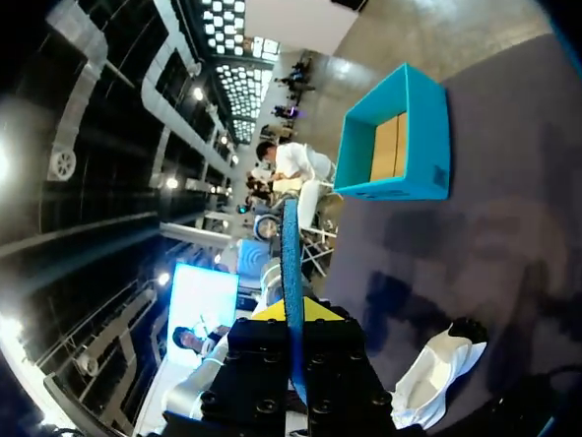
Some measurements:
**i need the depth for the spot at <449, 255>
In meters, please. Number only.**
0.327

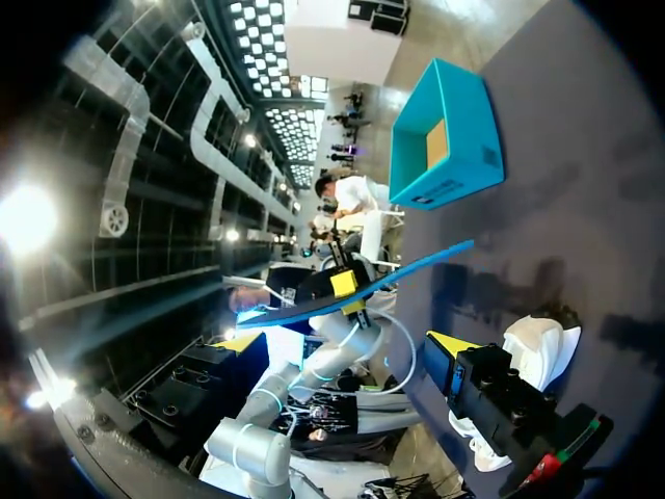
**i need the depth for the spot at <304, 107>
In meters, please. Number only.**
6.222

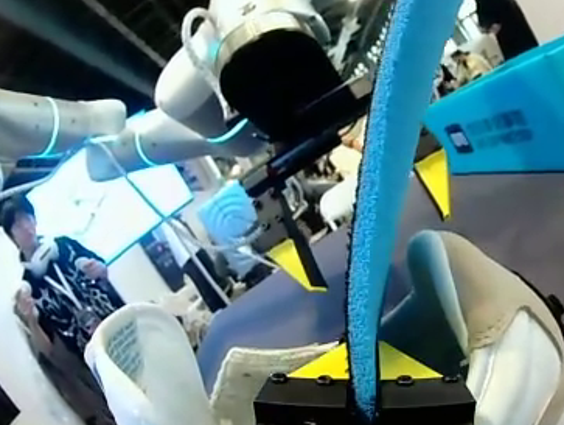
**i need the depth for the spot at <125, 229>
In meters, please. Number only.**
1.713

